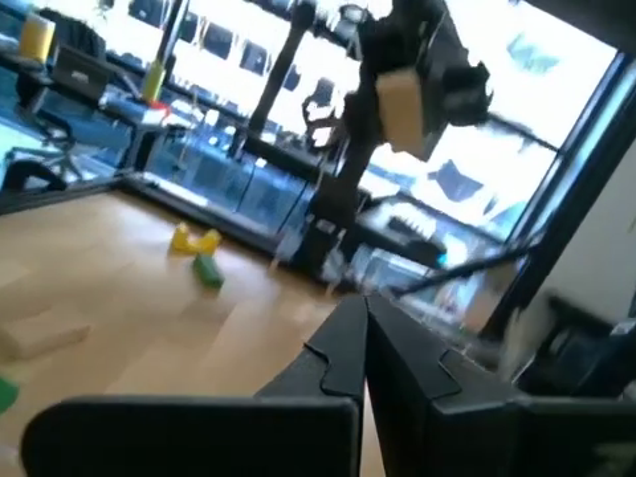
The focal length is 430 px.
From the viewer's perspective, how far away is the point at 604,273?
293.2cm

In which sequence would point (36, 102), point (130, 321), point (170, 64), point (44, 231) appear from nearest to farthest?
point (130, 321)
point (44, 231)
point (36, 102)
point (170, 64)

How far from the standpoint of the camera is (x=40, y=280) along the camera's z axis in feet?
1.383

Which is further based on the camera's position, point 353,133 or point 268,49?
point 268,49

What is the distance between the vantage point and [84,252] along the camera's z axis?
1.671 ft

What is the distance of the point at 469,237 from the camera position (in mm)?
3490

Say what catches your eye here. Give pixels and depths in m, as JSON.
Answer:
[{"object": "tan block", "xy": [402, 107], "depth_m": 0.398}]

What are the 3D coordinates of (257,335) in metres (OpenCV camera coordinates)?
(-0.072, 0.116, 0.510)

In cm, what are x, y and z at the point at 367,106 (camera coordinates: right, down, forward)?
(4.9, -13.0, 42.5)

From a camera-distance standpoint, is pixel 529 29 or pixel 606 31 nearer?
pixel 606 31

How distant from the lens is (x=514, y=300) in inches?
29.51

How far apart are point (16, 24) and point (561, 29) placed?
408.9 centimetres

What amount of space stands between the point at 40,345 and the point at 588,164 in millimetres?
782

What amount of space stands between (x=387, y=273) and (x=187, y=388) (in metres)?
0.545

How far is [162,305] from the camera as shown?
478mm

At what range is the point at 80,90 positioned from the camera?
1.863m

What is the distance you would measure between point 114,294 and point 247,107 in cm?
315.3

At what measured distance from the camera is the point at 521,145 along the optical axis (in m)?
3.310
